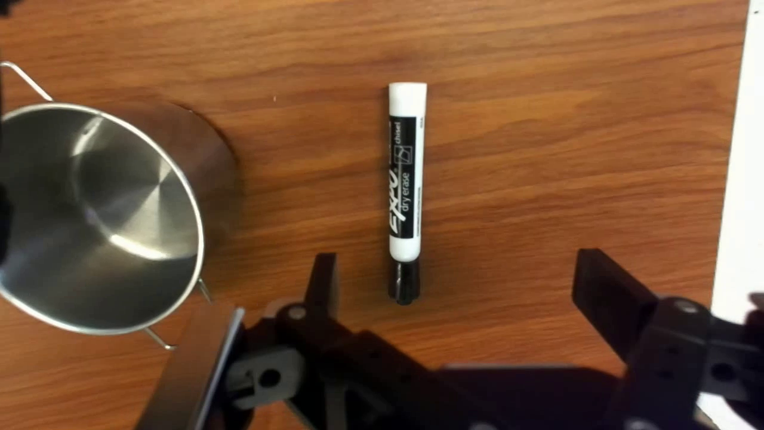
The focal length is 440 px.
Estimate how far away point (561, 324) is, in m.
0.273
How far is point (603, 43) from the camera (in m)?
0.220
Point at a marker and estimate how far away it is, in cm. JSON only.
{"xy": [407, 91], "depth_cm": 20.9}
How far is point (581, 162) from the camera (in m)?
0.240
